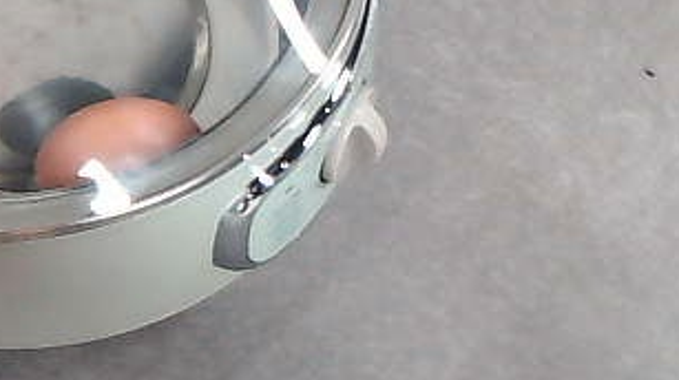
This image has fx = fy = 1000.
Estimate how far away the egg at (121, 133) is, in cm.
33.8
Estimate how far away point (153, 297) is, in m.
0.356
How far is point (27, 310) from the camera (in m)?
0.331
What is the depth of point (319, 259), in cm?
43.9
